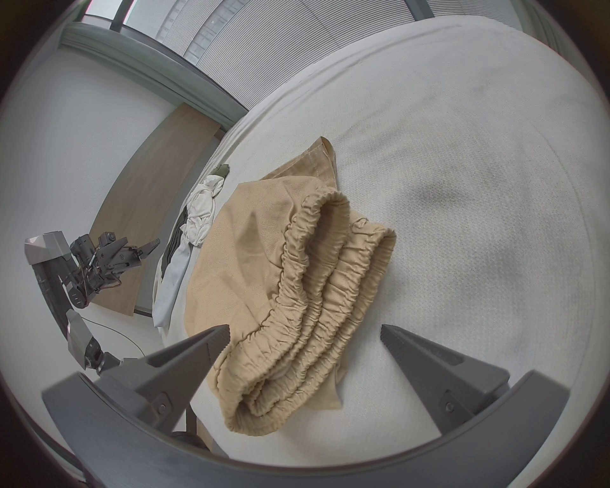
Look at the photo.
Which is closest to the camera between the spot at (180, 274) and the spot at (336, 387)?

The spot at (336, 387) is nearer the lens.

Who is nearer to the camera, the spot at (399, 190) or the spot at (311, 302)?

The spot at (311, 302).

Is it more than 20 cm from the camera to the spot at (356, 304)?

no

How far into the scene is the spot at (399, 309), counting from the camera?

The depth is 8.5 cm.

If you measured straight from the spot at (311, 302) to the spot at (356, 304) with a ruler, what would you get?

It's about 2.5 cm.

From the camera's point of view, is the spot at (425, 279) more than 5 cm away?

yes

